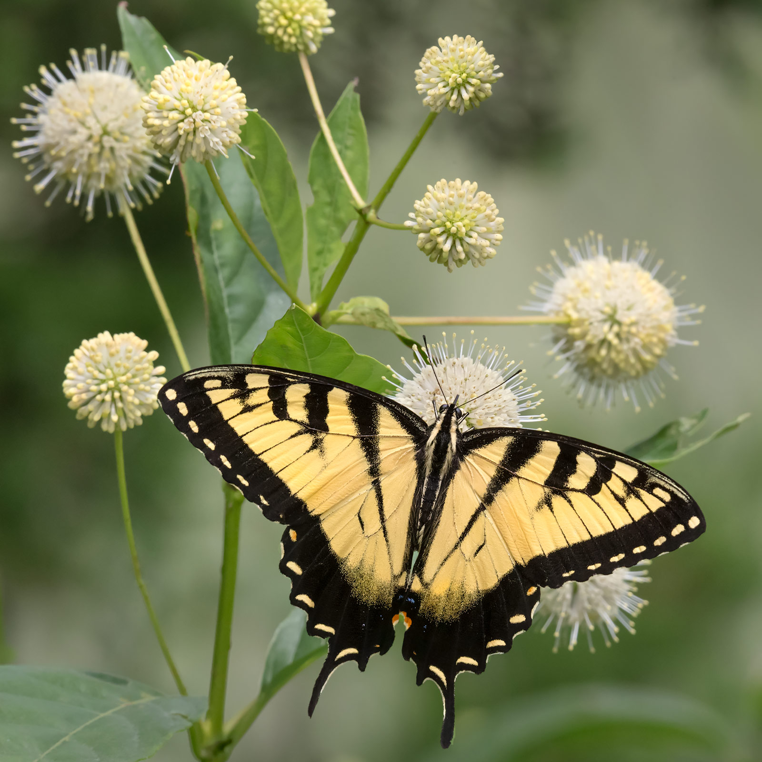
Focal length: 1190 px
* **point 634,362 farther than the flower stalk near 136,563 by:** 45 millimeters
* **camera-to-green stem near 225,613 distance:** 207 millimeters
* **the butterfly near 421,514 depth:** 221 millimeters
* **the green leaf near 215,230 range from camera:** 218 millimeters
* **depth of point 596,556:** 208 millimeters
